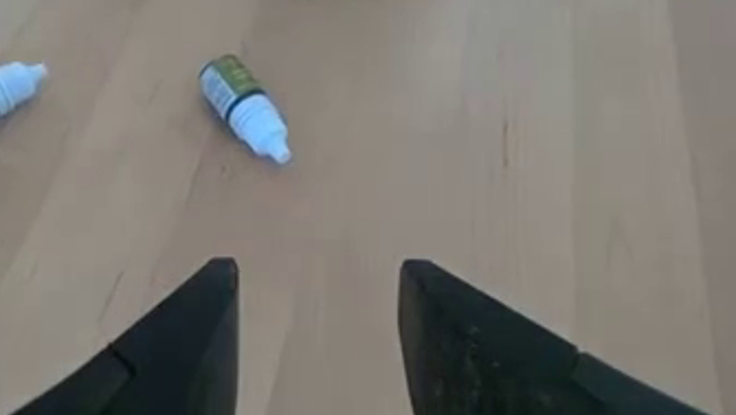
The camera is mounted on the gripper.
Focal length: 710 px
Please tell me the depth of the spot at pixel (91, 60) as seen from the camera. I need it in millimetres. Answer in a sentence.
The camera sees the spot at pixel (91, 60) at a depth of 273 mm.
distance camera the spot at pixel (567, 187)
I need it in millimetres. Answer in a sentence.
Looking through the camera, the spot at pixel (567, 187) is about 284 mm away.
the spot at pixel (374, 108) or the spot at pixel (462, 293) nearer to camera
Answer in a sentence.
Comparing the spot at pixel (374, 108) and the spot at pixel (462, 293), the smaller distance from the camera belongs to the spot at pixel (462, 293).
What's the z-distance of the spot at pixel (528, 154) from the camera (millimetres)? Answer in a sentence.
The spot at pixel (528, 154) appears at a camera distance of 290 mm.
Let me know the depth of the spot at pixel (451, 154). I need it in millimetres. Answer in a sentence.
The range from the camera to the spot at pixel (451, 154) is 282 mm.
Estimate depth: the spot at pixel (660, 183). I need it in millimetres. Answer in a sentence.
The depth of the spot at pixel (660, 183) is 294 mm.
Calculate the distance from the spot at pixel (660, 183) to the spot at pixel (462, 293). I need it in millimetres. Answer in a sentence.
The straight-line distance between the spot at pixel (660, 183) and the spot at pixel (462, 293) is 220 mm.
